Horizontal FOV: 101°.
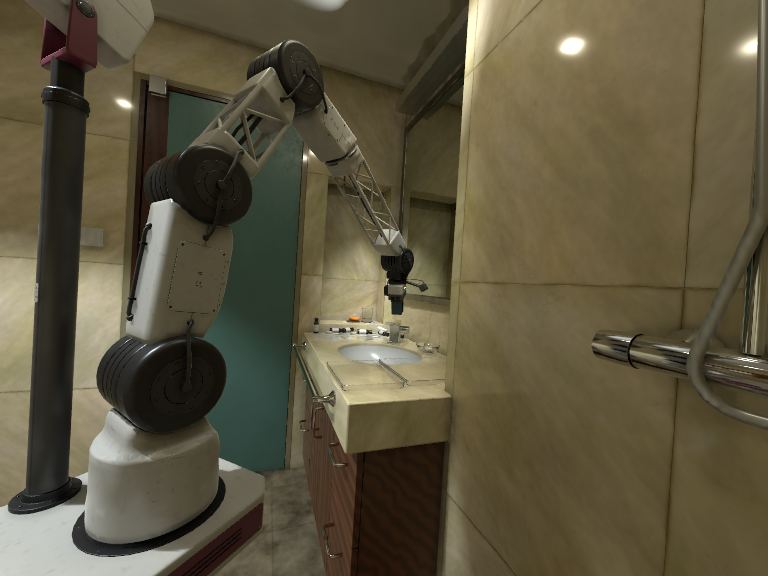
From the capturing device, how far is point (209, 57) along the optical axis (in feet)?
5.363

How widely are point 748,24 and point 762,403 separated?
1.427 feet

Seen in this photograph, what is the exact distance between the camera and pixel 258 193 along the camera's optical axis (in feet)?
5.706

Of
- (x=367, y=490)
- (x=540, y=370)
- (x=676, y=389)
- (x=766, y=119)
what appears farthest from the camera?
(x=367, y=490)

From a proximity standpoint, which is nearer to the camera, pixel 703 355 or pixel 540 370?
pixel 703 355

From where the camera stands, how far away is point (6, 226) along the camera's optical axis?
138.8 centimetres

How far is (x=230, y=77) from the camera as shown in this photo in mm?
1671

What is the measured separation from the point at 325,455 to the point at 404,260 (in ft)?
2.655

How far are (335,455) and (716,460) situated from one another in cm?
95.7

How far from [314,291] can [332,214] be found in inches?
20.60

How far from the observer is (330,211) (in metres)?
2.016

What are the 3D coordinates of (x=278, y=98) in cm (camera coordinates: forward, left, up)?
(65.1, 21.7, 39.0)

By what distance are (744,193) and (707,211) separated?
0.115 feet

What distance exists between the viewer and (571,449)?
55.0 centimetres

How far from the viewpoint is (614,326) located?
19.42 inches

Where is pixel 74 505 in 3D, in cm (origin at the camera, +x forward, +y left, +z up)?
(54.1, 52.9, -37.2)

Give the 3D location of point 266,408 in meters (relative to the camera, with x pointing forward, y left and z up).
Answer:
(1.789, 0.665, -0.682)

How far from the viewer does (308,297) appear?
184.6cm

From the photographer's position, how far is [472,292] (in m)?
0.839

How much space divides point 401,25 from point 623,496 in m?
1.905

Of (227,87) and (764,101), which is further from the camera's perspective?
(227,87)

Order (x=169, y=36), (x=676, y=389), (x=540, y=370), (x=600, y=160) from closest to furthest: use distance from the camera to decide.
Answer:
(x=676, y=389)
(x=600, y=160)
(x=540, y=370)
(x=169, y=36)
